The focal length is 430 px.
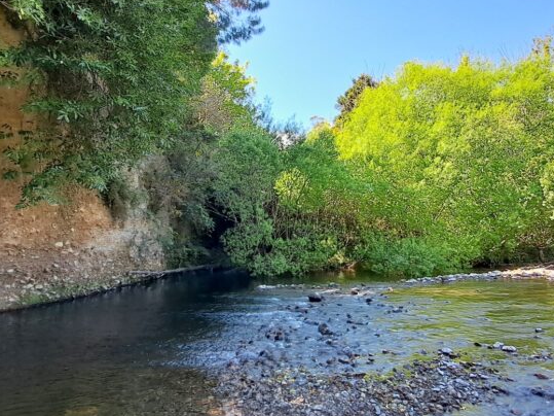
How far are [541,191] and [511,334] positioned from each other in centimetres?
1463

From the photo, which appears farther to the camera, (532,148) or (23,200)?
(532,148)

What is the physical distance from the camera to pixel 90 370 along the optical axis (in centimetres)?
658

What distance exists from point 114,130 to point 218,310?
5512mm

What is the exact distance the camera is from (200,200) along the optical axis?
780 inches

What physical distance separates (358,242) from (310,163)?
477 centimetres

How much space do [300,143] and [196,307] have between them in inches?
382

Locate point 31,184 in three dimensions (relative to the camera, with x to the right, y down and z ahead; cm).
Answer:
(-651, -62, 1099)

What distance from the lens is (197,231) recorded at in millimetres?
21954

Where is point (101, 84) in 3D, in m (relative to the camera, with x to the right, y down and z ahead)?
(-4.80, -3.34, 11.34)

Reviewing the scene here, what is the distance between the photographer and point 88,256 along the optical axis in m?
14.4

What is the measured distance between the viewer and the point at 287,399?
5361 mm

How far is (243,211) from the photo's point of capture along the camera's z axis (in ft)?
61.2

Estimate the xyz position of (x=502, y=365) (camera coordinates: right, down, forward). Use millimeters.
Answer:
(3284, 2296, 6581)

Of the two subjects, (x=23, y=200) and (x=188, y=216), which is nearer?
(x=23, y=200)

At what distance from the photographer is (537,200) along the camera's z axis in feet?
67.3

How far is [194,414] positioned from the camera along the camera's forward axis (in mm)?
4978

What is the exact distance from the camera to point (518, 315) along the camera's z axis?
9871 millimetres

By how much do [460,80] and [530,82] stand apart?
3878 mm

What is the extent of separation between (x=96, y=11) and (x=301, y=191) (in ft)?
37.5

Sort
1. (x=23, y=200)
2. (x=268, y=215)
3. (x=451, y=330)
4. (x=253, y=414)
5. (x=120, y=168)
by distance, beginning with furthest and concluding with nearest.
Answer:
(x=268, y=215)
(x=120, y=168)
(x=23, y=200)
(x=451, y=330)
(x=253, y=414)

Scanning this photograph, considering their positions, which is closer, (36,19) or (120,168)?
(36,19)

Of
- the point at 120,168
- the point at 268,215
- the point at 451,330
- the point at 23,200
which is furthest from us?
the point at 268,215
